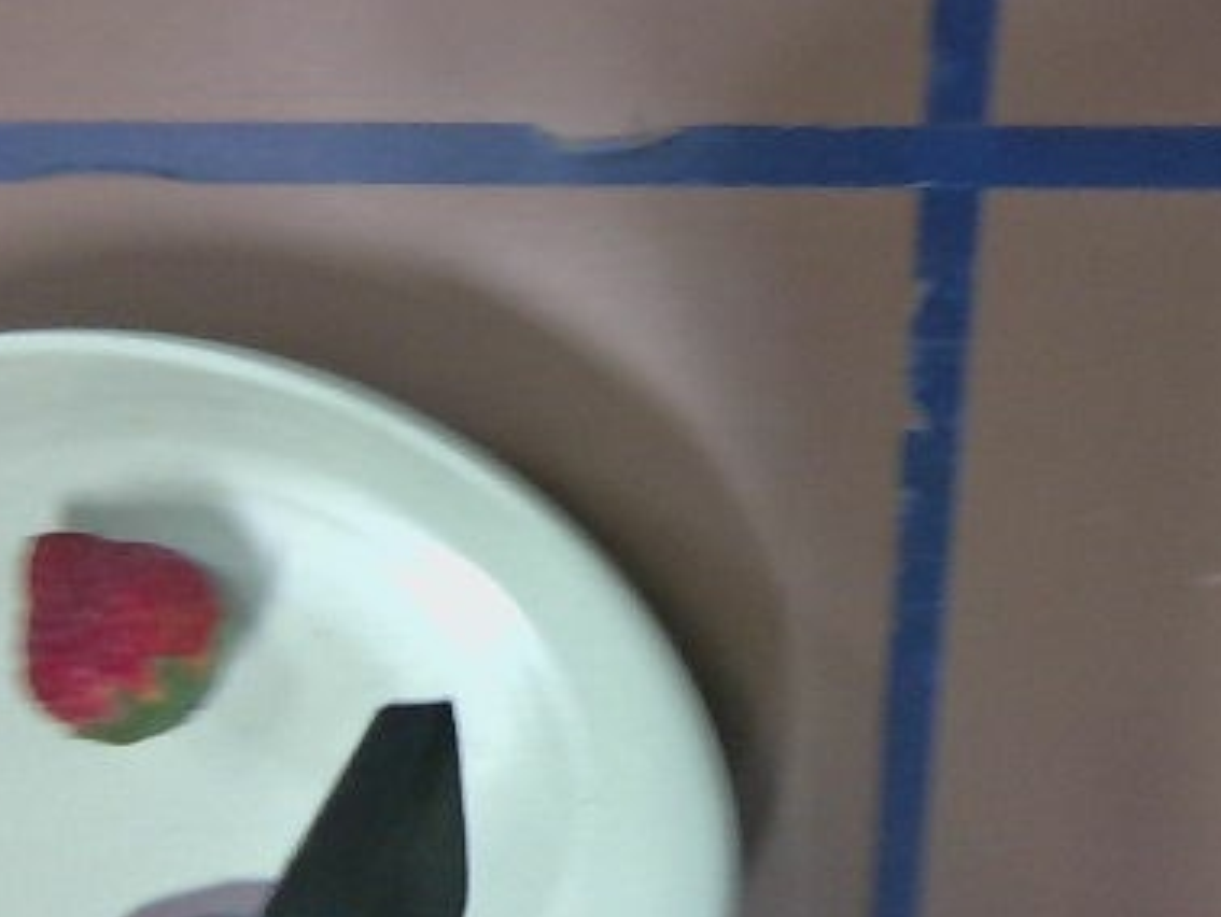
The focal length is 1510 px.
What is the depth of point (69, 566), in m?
0.241
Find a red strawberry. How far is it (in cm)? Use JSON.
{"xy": [124, 615], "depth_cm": 24.1}
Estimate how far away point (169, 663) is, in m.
0.247
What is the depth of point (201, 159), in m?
0.234
